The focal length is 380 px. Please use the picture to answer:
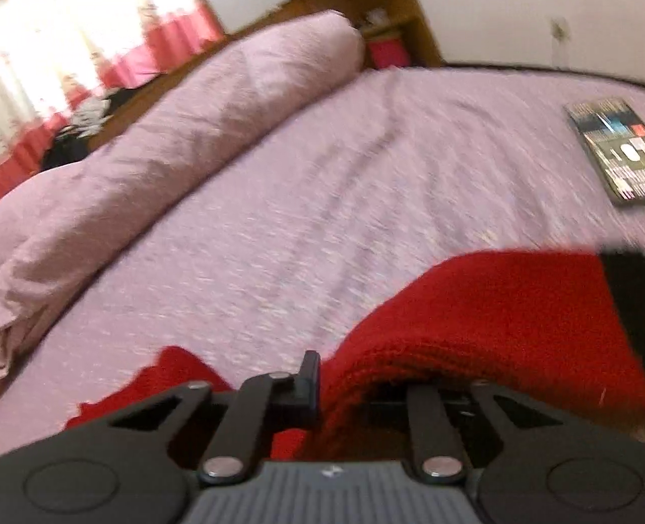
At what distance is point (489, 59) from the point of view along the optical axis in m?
1.528

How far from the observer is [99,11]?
187.6 cm

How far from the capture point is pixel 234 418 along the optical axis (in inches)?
2.85

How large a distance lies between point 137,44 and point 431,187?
2708mm

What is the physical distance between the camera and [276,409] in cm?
8.7

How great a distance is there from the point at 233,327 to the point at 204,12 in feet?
9.250

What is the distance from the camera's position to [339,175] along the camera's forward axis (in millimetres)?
427

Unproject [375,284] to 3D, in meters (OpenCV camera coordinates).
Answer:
(0.039, 0.017, 0.277)

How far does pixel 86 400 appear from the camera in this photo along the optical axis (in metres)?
0.381

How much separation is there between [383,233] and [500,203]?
0.331 feet

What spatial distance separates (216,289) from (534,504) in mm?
381

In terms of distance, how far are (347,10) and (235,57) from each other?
4.979ft

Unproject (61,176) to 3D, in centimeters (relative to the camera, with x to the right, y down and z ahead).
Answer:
(-86.7, -28.7, 100.4)

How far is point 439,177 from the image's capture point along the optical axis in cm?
33.0

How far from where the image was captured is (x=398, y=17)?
1746mm

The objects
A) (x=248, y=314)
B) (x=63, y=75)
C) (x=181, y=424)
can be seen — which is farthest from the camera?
(x=63, y=75)

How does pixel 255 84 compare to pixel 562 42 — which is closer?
pixel 255 84

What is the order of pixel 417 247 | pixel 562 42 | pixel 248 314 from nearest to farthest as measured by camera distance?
1. pixel 417 247
2. pixel 248 314
3. pixel 562 42

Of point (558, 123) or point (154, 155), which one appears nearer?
point (558, 123)

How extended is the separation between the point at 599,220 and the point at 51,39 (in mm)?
3215

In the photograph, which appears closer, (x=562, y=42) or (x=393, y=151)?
(x=393, y=151)

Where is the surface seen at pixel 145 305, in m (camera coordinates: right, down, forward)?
(-0.243, 0.058, 0.471)

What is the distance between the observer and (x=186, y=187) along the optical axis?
70.1cm
